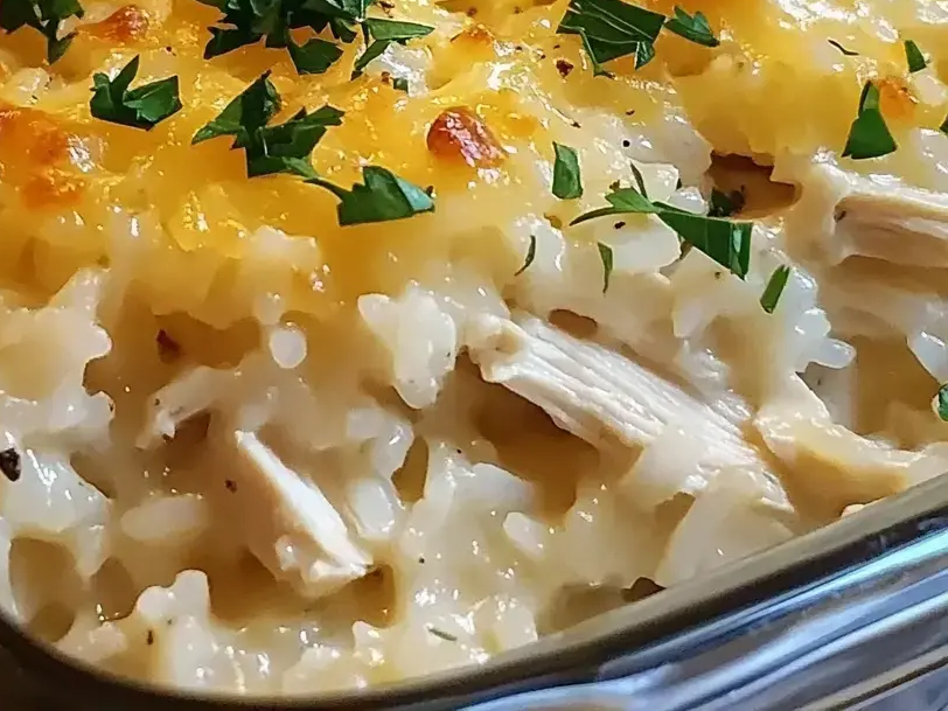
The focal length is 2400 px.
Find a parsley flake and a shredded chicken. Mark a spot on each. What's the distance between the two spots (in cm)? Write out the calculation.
Parsley flake: at (687, 228), depth ≈ 20.9 cm
Shredded chicken: at (615, 401), depth ≈ 20.4 cm
Offset in the image plane ≈ 1.6 cm
Depth offset = 20.9 - 20.4 = 0.5 cm
Total distance = sqrt(offset in the image plane^2 + depth offset^2) = sqrt(1.6^2 + 0.5^2) = 1.7 cm
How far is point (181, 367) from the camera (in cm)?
20.6
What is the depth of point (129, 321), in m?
0.21
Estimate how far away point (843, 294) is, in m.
0.22
